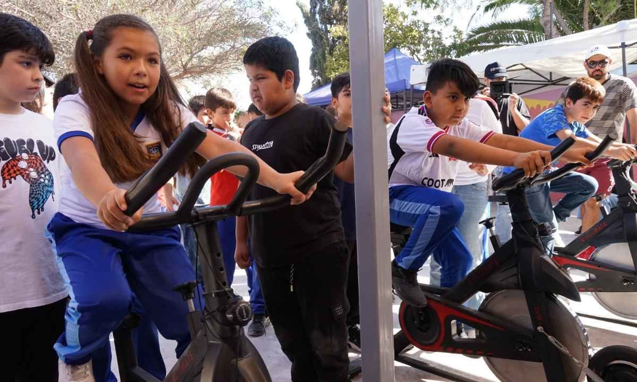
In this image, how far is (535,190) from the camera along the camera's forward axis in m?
3.40

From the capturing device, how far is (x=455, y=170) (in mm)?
2777

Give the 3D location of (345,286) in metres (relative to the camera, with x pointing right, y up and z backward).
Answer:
(0.12, -0.41, -2.20)

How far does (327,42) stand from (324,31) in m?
0.28

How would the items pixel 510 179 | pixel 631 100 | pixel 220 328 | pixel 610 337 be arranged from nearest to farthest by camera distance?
pixel 220 328, pixel 510 179, pixel 610 337, pixel 631 100

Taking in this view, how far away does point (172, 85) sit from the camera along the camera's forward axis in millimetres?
1849

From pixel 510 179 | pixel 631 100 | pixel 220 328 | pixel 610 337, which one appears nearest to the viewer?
pixel 220 328

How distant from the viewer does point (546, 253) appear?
2311 millimetres

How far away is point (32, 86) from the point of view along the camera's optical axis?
2014 mm

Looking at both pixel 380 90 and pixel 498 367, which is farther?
pixel 498 367

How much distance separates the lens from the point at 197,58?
517 inches

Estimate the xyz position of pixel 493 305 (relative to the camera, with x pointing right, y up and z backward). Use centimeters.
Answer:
(83, -54, -242)

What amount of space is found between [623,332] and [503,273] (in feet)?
5.21

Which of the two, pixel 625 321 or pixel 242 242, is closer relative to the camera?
pixel 242 242

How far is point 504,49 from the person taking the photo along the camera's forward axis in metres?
8.03

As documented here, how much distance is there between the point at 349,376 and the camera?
2.62 meters

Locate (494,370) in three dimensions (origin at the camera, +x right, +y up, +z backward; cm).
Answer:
(85, -87, -247)

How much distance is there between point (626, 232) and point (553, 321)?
4.77 feet

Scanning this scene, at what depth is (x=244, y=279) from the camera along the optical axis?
529cm

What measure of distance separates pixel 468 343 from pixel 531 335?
0.31 m

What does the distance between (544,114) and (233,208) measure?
3.10 metres

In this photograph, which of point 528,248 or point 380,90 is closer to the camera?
point 380,90

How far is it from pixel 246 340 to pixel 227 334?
8cm
